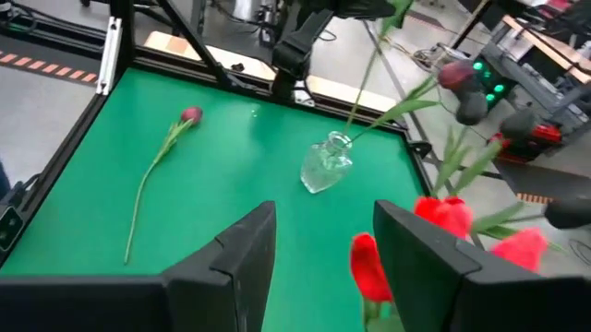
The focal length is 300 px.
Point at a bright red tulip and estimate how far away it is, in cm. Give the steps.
Position in the image: (372, 285)
Opposite edges: (357, 235), (377, 302)
Span in pixels = √((377 - 357)² + (302 - 235)²) = 70 px
Actual span ≈ 4.4 cm
Depth = focal length · actual span / span in pixels = 300 · 4.4 / 70 = 18.9 cm
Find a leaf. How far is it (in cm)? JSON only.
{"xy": [485, 225], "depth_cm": 36.2}
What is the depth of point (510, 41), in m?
3.245
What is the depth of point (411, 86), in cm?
309.0
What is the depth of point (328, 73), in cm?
267.4
